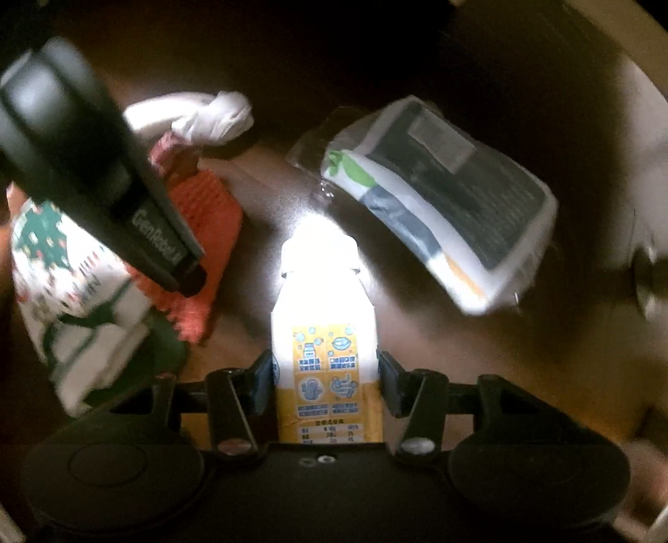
7.9 centimeters — is the spot at pixel (94, 276) closer than that to the camera?
[A] Yes
[B] No
[B]
Of the two, the spot at pixel (232, 131) and the spot at pixel (255, 86), which one is farther back?
[A] the spot at pixel (232, 131)
[B] the spot at pixel (255, 86)
[B]
So is the spot at pixel (334, 392) further from the camera than 5.1 centimeters, would you say?
[A] No
[B] Yes
[B]
Next: depth of the spot at pixel (253, 93) minus depth of the spot at pixel (422, 183).
[A] 7 centimeters
[B] 10 centimeters
[C] 15 centimeters
[A]
what is distance of the spot at pixel (436, 318) to the camera
[A] 43 centimeters
[B] 21 centimeters
[C] 182 centimeters
[D] 89 centimeters
[B]
What distance is there between the spot at pixel (334, 392) and the spot at pixel (253, 93)?
[A] 53 centimeters
[B] 117 centimeters
[C] 11 centimeters
[D] 24 centimeters
[D]
